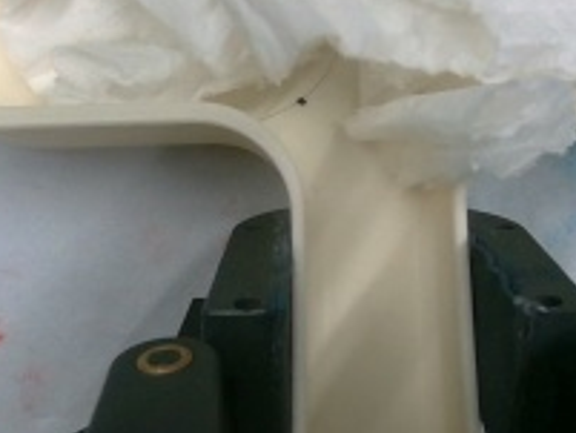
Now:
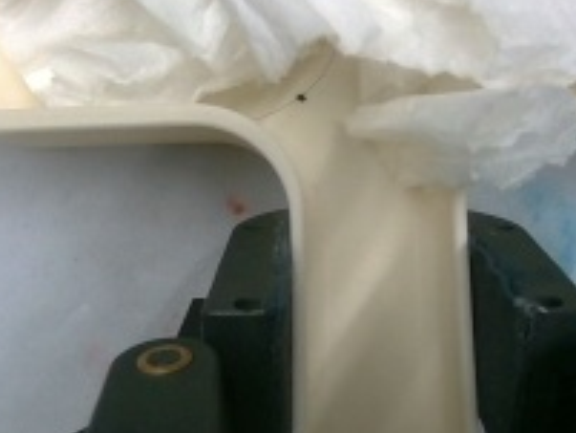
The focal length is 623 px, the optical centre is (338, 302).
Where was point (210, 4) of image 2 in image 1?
moved
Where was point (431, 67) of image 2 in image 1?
moved
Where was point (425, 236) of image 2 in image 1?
moved
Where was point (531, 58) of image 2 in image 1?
moved
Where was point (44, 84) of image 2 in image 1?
moved
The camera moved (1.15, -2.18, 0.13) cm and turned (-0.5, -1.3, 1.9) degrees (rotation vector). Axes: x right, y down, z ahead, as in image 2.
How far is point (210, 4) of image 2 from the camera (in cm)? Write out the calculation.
In image 1: it moved, so can't triangulate
Depth ≈ 8.0 cm
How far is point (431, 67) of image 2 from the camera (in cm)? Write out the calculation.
In image 1: it moved, so can't triangulate
Depth ≈ 7.8 cm
